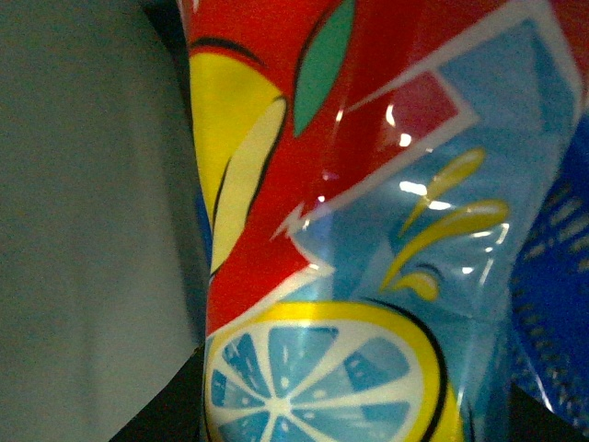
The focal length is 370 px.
Say the depth of the point at (x=443, y=107).
Answer:
0.061 m.
Give the depth of the point at (x=527, y=409) relative to the camera.
Answer:
0.063 m.
Say the depth of the point at (x=225, y=422).
Answer:
0.064 m.
Where along the depth axis is the point at (x=239, y=391), counting from the camera?
Answer:
0.065 m.
